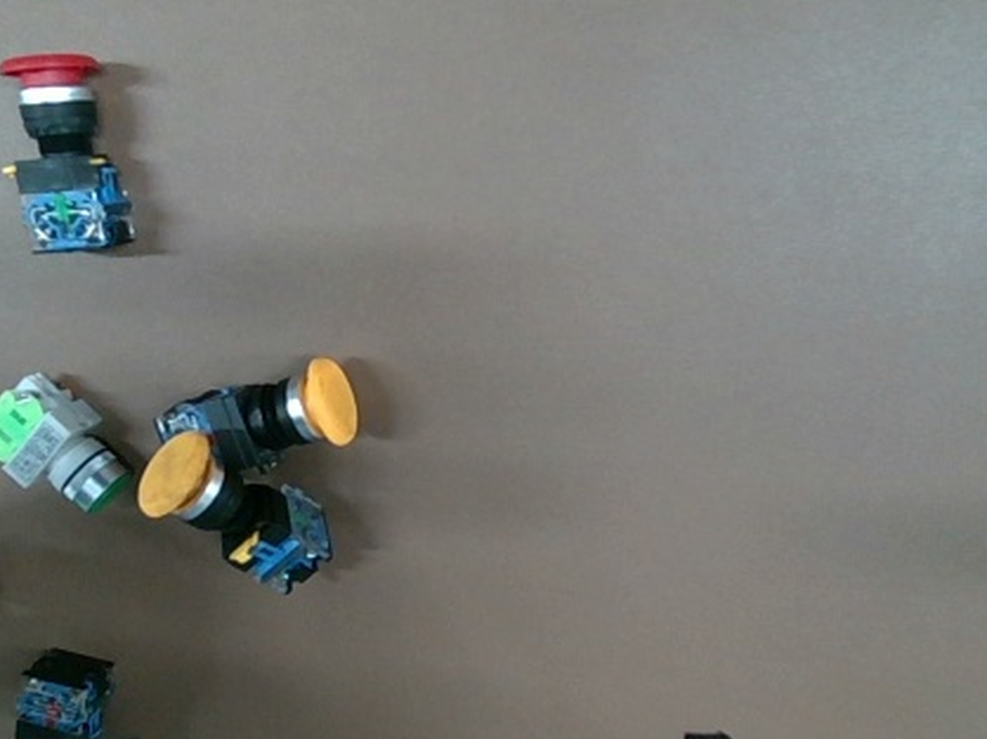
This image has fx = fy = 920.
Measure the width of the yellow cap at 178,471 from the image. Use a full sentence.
The yellow cap at 178,471 is roughly 3.8 cm across.
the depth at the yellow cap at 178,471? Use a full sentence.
The yellow cap at 178,471 sits 35.7 cm from the camera.
